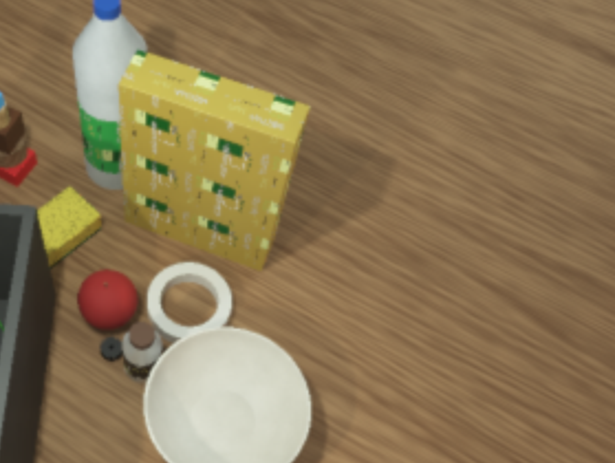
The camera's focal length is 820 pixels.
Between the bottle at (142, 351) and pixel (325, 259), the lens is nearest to the bottle at (142, 351).
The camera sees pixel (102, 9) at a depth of 886 mm.
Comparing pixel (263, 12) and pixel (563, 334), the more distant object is pixel (263, 12).
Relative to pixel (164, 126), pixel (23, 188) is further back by 204 mm.
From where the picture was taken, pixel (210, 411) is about 995 mm away.
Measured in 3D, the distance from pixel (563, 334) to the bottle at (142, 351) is 557 mm.
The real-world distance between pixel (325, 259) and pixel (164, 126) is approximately 330 mm.
